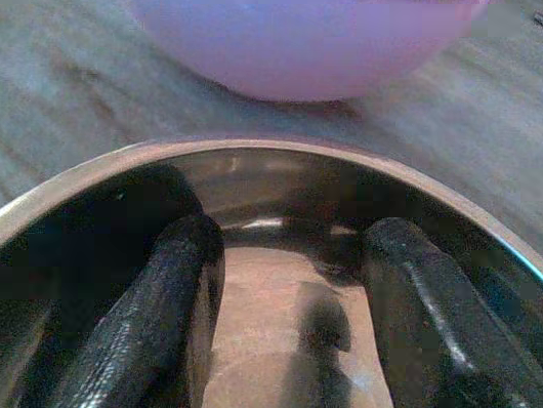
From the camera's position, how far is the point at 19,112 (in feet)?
0.373

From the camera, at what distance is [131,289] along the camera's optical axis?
0.221 feet

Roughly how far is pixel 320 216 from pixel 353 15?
52 millimetres

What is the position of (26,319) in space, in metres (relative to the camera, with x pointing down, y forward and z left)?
(0.023, 0.080, 0.049)

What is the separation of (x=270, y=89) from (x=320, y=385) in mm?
82

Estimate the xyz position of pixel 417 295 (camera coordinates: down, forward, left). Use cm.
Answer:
(1.5, 6.8, -2.3)

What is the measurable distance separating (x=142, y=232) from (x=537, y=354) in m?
0.098

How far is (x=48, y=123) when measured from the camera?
0.371 ft

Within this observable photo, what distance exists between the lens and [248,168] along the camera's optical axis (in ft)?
0.363

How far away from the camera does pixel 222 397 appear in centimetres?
9.0

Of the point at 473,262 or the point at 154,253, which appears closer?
the point at 154,253

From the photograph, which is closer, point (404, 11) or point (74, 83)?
point (404, 11)

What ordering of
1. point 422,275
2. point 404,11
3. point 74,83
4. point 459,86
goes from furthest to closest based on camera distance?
point 459,86
point 74,83
point 404,11
point 422,275

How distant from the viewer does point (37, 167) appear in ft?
0.330

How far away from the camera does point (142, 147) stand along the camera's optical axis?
101 mm

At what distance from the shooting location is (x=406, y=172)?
11.3cm

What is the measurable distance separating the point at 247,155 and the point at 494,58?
0.195 metres

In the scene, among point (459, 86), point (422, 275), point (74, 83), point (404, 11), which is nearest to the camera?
point (422, 275)

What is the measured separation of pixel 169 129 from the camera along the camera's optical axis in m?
0.121

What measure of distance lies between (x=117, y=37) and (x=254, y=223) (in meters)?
0.087

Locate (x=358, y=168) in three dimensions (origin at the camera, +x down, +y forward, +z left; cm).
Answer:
(-0.9, 11.1, -2.3)

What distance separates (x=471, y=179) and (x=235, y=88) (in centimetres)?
10.1

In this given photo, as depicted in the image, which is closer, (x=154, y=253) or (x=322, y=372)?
(x=154, y=253)
